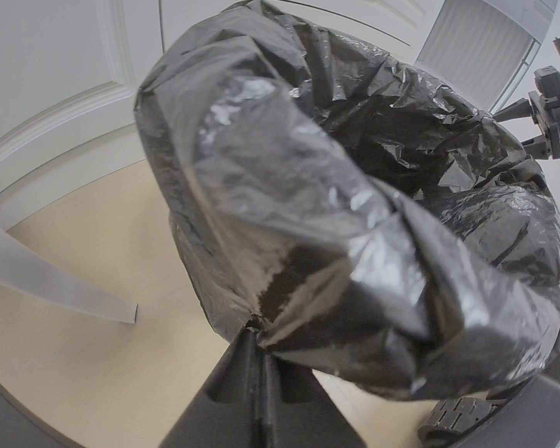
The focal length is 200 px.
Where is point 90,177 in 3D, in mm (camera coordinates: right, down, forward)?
(-334, -84, 258)

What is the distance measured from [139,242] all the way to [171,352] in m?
0.157

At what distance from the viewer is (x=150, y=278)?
224 millimetres

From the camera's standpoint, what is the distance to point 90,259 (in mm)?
210

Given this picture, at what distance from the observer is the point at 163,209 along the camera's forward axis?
0.279 meters

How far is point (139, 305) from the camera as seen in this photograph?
0.204 metres

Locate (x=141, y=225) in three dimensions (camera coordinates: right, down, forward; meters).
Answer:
(-0.206, 0.003, 0.257)

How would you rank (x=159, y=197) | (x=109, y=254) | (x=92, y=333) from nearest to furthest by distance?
(x=92, y=333) → (x=109, y=254) → (x=159, y=197)

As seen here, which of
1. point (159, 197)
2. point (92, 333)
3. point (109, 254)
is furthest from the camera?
point (159, 197)

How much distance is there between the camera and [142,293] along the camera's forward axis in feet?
0.697

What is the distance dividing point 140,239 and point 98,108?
202mm

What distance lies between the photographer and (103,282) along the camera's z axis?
202mm

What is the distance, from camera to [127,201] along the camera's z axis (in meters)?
0.269

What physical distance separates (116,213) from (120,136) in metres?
0.127

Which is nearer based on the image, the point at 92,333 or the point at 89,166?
the point at 92,333

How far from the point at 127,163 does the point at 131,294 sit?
0.240 metres

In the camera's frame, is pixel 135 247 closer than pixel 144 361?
No

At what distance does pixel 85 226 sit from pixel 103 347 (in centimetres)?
18.8

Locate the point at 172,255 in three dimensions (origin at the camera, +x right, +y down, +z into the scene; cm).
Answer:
(-14.6, 4.4, 24.8)

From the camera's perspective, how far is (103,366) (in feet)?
0.499

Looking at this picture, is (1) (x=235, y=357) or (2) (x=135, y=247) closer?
(1) (x=235, y=357)

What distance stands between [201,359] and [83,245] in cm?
24.2

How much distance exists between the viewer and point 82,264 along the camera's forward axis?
0.667ft
